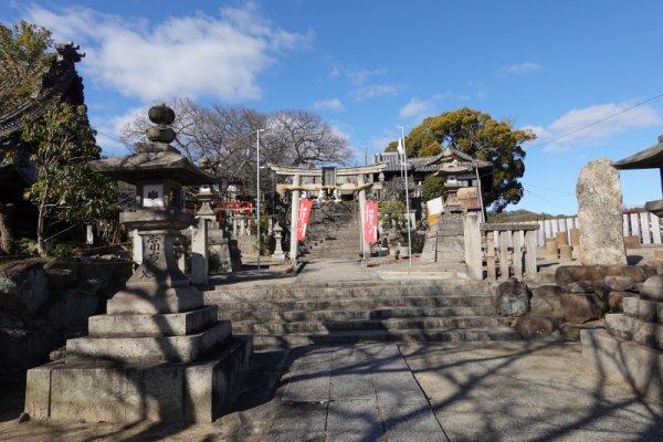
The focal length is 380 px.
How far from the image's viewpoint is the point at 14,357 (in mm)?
5984

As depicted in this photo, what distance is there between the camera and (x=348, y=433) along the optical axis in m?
2.82

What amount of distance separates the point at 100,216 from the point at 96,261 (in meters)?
1.25

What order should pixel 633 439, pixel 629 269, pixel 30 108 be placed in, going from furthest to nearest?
pixel 30 108, pixel 629 269, pixel 633 439

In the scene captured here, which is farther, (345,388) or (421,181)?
(421,181)

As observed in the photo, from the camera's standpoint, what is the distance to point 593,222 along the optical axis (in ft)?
29.6

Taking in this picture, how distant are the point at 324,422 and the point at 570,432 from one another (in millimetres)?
1895

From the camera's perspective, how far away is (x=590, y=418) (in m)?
3.16

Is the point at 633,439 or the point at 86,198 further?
the point at 86,198

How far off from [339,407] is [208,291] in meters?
6.00

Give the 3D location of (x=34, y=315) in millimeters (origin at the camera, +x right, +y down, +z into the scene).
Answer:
(-5159, 1643, 6578)

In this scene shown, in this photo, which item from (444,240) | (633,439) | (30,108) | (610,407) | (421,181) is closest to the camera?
(633,439)

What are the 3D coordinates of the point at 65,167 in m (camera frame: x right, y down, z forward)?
(-6.00, -1.21, 8.54)

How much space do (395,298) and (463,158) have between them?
1939 centimetres

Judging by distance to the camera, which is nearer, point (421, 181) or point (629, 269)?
point (629, 269)

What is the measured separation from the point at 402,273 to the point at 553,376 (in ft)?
21.0

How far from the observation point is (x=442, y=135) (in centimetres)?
3338

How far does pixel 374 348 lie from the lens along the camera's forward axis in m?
5.35

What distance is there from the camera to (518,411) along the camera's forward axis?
331cm

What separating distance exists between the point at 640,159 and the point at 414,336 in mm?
4029

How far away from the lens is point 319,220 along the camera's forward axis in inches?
1203

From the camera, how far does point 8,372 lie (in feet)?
19.2

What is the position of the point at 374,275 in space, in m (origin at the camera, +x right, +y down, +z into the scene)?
(1.19, 1.52, 10.55)
